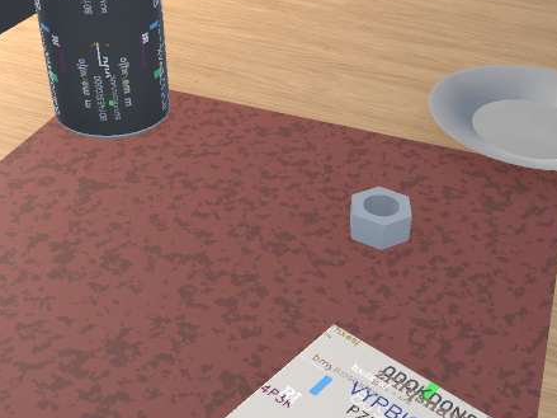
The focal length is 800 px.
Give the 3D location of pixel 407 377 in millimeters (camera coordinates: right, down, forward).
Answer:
(53, 69, 322)

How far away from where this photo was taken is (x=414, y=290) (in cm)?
40.8

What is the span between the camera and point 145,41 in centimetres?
49.1

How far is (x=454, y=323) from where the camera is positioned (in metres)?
0.388

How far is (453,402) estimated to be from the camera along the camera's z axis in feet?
1.023

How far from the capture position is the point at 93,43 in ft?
1.567

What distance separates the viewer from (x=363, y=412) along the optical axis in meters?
0.308

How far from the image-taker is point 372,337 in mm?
380

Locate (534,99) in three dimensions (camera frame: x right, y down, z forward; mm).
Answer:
(185, -79, 567)

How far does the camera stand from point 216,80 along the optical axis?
1.932 feet

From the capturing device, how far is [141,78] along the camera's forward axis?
1.645 feet
